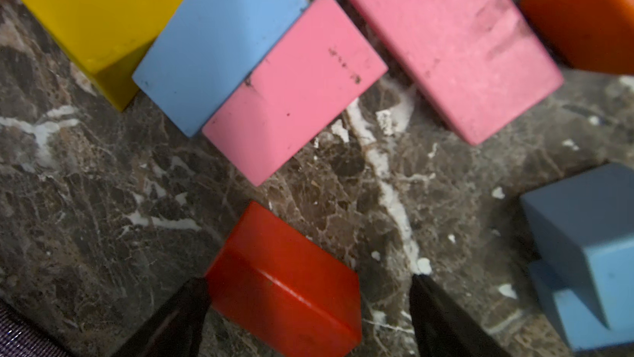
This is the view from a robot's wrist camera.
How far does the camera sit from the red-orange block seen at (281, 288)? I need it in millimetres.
approximately 89 mm
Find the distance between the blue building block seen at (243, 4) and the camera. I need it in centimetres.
approximately 7.6 cm
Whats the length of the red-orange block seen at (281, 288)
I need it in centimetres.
approximately 5.7 cm
